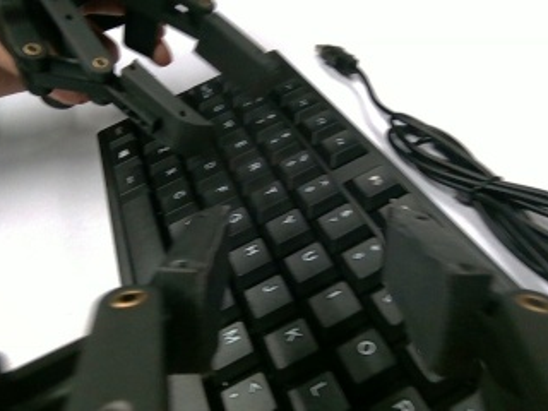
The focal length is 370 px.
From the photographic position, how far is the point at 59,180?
232 mm

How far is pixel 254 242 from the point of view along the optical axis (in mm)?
150

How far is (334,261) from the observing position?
0.142 meters

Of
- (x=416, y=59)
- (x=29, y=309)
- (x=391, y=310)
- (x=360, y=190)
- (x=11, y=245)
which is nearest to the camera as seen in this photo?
(x=391, y=310)

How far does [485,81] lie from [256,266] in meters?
0.173

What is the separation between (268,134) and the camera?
0.191m

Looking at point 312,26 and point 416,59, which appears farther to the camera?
point 312,26

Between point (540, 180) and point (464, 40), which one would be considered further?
point (464, 40)

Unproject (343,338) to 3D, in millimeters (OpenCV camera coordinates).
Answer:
(22, 43, 121)

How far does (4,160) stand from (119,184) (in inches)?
5.15

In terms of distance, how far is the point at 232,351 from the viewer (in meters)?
0.125

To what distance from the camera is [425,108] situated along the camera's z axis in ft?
0.685

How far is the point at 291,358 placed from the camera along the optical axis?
11.9 cm

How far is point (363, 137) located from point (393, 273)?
0.099m

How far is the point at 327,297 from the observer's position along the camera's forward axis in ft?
0.422

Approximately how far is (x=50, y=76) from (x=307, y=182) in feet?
0.371

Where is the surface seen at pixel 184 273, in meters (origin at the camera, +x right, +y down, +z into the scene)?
(-0.017, 0.013, 0.070)
